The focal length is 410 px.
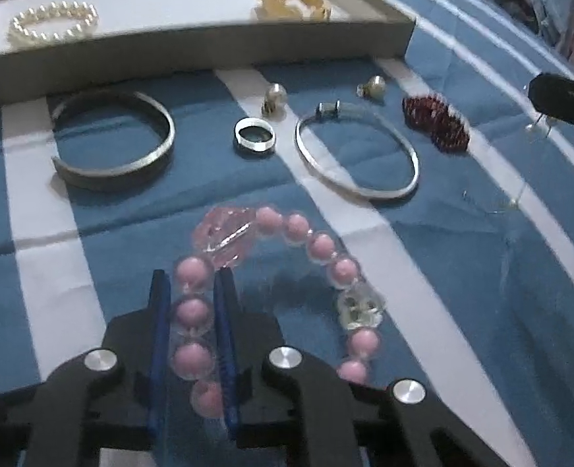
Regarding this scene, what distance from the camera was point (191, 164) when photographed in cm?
18.5

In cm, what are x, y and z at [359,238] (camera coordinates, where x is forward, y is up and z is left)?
(18.3, -0.3, -3.3)

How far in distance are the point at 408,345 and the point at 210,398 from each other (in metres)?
0.087

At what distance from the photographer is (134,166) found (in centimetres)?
16.6

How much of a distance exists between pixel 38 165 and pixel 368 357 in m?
0.166

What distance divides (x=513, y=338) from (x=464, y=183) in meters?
0.097

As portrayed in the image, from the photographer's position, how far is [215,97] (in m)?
0.220

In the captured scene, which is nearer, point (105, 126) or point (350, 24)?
point (105, 126)

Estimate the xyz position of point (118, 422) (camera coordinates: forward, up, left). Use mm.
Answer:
(61, -34, 27)

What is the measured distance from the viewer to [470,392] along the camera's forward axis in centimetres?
15.0

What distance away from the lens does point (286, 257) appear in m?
0.167

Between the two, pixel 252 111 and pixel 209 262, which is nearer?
pixel 209 262

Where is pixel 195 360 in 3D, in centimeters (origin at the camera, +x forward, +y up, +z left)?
(11.0, -3.7, 2.5)

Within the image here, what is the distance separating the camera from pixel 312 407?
0.223 feet

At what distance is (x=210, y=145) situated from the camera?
0.642 feet

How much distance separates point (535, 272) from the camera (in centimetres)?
19.9

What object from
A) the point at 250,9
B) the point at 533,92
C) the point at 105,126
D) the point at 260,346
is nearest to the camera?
the point at 260,346

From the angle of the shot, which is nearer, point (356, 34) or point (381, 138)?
point (381, 138)

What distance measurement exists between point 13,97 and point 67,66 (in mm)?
38

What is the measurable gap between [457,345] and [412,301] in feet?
0.097

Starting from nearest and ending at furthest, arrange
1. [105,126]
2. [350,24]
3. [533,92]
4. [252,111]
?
[533,92] → [105,126] → [252,111] → [350,24]

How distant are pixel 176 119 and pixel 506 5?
2.083 meters

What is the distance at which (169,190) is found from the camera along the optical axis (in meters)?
0.173
